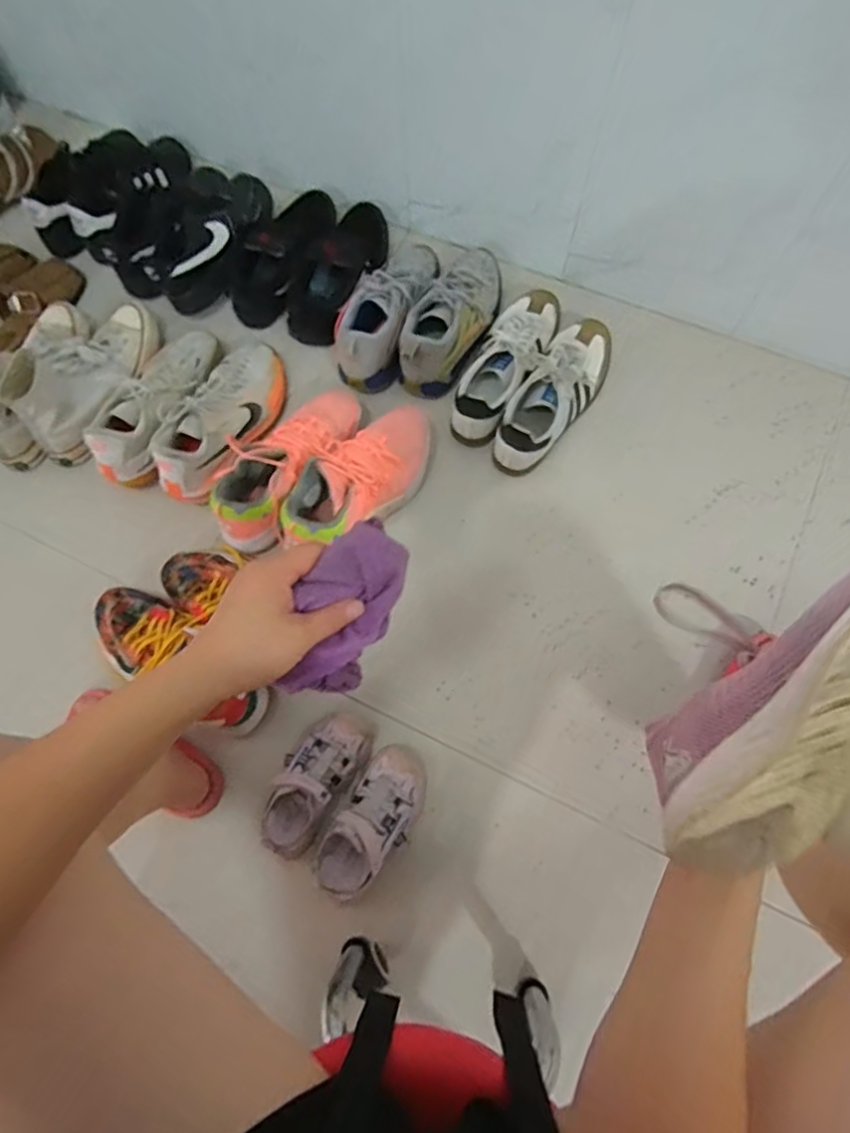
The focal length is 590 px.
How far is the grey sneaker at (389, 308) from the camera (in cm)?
99.3
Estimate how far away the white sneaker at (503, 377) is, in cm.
96.3
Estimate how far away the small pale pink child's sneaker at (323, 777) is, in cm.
78.2
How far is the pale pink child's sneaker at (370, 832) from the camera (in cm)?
75.5
